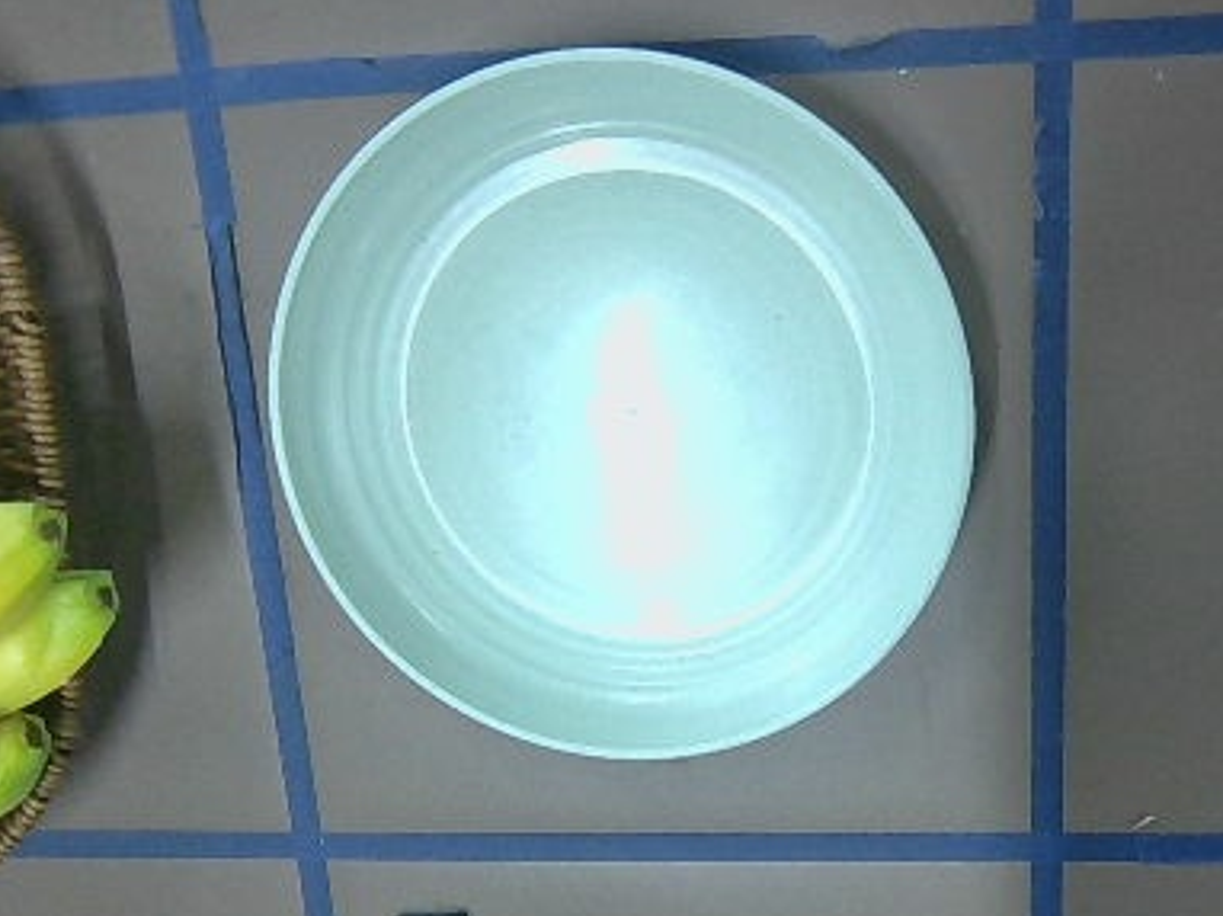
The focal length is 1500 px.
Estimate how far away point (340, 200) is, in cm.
40.2
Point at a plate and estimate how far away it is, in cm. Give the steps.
Pixel: (622, 401)
Opposite edges: (621, 49), (621, 757)
Size in the image = 757 - 49 = 708 px
Real size ≈ 19.7 cm
Depth = focal length × real size / size in the image = 1500 × 19.7 / 708 = 41.7 cm
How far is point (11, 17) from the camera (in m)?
0.421
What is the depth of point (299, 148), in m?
0.424
